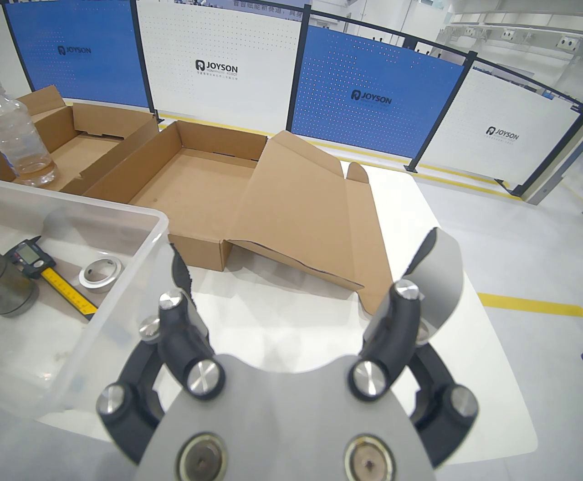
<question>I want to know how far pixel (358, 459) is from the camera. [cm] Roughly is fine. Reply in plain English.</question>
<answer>Pixel (358, 459) sits about 4 centimeters away.</answer>
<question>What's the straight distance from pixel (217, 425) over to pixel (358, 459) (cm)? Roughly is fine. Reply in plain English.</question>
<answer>roughly 3 centimeters</answer>
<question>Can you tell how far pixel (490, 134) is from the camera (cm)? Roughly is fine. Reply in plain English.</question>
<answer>I'd say 212 centimeters.</answer>
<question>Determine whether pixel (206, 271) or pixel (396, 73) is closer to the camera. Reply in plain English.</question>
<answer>Should be pixel (206, 271).</answer>
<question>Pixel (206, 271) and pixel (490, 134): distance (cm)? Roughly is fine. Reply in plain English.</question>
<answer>Somewhere around 302 centimeters.</answer>
